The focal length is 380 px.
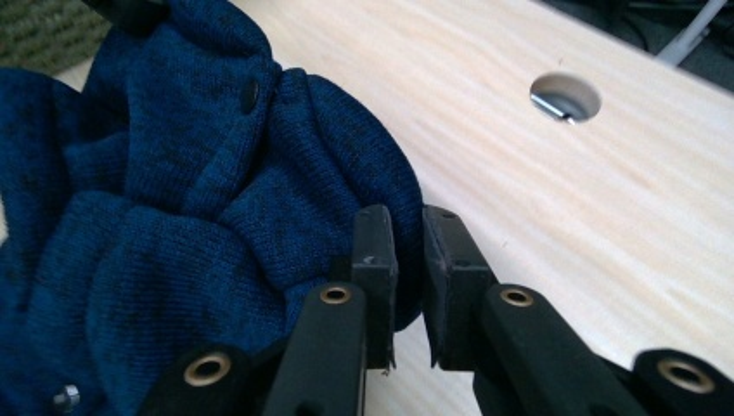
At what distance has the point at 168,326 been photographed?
0.301 feet

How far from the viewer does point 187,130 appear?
0.407 ft

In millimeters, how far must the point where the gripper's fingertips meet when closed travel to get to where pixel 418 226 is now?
17

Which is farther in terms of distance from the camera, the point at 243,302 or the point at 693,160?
the point at 693,160

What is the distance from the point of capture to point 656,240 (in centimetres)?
21.8

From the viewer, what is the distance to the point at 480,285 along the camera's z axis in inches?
2.83

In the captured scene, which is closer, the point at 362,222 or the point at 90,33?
the point at 362,222

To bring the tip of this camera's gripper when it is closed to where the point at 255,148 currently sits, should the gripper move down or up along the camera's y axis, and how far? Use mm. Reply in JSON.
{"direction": "up", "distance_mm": 24}

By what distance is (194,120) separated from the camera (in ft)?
0.408

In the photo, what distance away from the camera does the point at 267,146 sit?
0.113m

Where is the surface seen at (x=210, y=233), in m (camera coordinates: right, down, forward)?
(-0.040, 0.007, 0.096)

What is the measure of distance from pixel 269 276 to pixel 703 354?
0.220m

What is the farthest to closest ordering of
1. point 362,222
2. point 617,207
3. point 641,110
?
1. point 641,110
2. point 617,207
3. point 362,222

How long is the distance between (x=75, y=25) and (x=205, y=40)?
0.815 feet

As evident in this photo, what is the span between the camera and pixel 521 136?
257 mm

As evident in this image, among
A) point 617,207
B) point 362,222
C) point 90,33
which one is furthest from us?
point 90,33

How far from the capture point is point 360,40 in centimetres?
31.0

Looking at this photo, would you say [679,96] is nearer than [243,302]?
No

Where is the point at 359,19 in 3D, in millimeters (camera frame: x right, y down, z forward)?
(-6, -162, 325)

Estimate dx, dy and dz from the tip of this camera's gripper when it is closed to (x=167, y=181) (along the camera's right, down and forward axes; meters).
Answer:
(-0.071, -0.015, 0.004)

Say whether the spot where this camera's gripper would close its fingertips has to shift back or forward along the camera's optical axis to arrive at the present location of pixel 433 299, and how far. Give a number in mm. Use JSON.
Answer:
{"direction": "back", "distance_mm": 32}

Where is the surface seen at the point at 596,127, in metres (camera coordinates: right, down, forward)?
(0.161, -0.056, 0.262)

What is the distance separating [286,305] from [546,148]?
0.725 feet

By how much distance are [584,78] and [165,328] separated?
31.8 centimetres

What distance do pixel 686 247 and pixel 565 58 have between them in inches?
6.55

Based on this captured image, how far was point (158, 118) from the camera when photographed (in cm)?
12.7

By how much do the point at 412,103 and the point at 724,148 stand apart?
0.693 feet
